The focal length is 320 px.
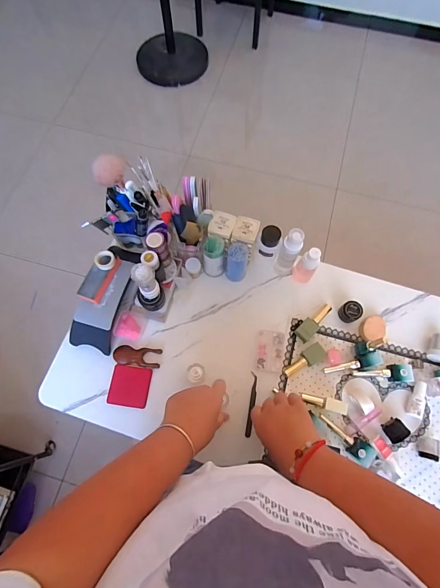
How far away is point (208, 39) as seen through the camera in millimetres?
2102

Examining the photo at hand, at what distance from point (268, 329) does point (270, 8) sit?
2363mm

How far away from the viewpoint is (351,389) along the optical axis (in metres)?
0.597

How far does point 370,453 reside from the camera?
564mm

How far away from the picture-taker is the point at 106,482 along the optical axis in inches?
14.49

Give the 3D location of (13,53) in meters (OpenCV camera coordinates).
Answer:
(-1.176, -1.371, 1.852)

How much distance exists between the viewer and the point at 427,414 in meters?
0.597

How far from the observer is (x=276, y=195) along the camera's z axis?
1730mm

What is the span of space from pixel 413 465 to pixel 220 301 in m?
0.456

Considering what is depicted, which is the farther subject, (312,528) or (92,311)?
(92,311)

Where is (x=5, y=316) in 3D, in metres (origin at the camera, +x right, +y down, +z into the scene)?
(-0.983, 0.104, 1.491)

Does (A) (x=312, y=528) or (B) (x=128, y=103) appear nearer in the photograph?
(A) (x=312, y=528)

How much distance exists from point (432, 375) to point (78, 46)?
237.1 centimetres

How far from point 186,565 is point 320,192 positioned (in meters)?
1.645

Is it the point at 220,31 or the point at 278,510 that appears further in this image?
the point at 220,31

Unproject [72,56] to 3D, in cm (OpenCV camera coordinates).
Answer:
(-85.4, -137.4, 188.3)

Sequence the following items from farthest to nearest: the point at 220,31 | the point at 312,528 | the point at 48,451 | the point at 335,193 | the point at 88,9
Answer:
1. the point at 220,31
2. the point at 88,9
3. the point at 335,193
4. the point at 48,451
5. the point at 312,528

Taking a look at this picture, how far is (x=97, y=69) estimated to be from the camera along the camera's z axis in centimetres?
189.4

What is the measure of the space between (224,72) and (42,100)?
1.046 m

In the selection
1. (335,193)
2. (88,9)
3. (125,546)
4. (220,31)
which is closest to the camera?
(125,546)

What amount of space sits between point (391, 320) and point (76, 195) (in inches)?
62.89

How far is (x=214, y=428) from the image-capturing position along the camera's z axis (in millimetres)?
508

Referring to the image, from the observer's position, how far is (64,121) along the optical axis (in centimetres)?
187.5
